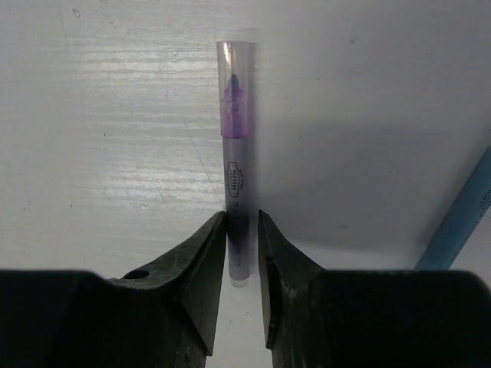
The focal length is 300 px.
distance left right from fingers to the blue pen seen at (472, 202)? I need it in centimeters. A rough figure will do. right by 10 centimeters
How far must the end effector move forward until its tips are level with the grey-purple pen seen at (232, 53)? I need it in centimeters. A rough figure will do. around 3 centimeters
